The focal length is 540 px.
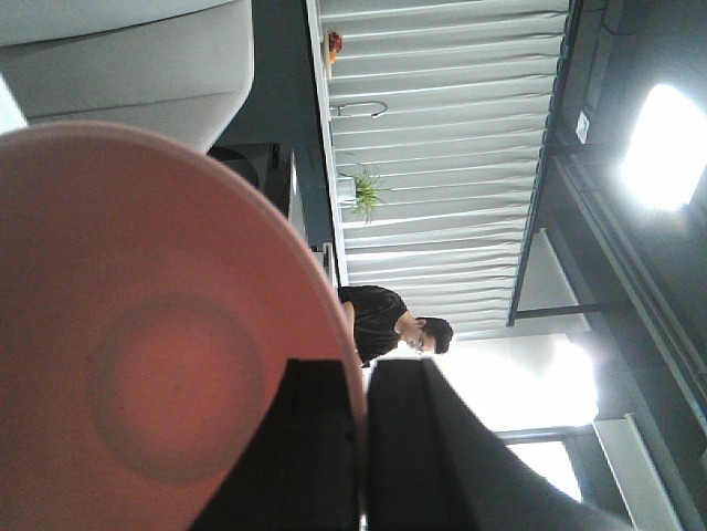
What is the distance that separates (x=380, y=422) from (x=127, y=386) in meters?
0.10

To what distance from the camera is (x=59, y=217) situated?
0.449 ft

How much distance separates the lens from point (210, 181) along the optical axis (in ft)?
0.42

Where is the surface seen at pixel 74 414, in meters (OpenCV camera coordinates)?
(-0.078, 0.046, 0.155)

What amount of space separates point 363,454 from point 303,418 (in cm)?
1.3

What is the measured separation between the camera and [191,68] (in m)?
1.00

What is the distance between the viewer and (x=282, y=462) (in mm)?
80

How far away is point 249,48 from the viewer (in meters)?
1.02

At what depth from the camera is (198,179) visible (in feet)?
0.42

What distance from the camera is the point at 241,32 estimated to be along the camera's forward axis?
100.3cm

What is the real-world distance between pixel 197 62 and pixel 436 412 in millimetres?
1023

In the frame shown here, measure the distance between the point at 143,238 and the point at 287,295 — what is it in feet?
0.14

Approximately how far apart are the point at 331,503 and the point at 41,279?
0.366 ft

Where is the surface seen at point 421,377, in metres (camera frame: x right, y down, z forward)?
(0.014, 0.024, 0.103)

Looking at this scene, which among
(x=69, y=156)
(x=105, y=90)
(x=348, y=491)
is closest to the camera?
(x=348, y=491)

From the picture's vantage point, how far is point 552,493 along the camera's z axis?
7.2 centimetres

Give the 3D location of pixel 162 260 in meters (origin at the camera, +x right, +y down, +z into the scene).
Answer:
(-0.052, 0.002, 0.153)

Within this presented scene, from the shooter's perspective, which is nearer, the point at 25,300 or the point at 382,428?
the point at 382,428

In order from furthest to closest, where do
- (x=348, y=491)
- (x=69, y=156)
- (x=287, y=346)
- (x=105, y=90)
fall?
(x=105, y=90) → (x=287, y=346) → (x=69, y=156) → (x=348, y=491)

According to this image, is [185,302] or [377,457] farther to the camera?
[185,302]

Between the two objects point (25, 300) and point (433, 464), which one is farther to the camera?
point (25, 300)

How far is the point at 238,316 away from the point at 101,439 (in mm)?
53

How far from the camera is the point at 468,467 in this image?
0.252 feet
